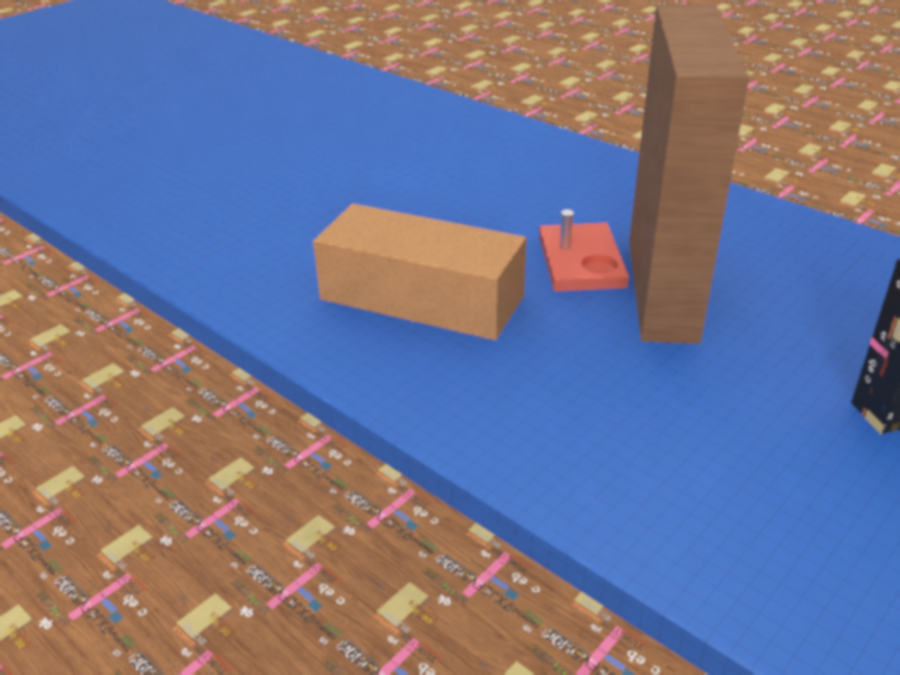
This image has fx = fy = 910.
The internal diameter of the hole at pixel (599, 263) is 34 mm.
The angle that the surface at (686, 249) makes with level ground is 90 deg.
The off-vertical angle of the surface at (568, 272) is 88 deg.
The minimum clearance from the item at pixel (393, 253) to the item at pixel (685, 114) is 99 mm.
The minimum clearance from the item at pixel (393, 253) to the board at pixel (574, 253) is 28 mm.
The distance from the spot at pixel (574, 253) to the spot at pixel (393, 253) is 186 mm.
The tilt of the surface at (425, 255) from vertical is 89 deg.
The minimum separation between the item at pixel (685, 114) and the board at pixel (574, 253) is 6 mm.
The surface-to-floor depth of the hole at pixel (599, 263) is 9 mm.
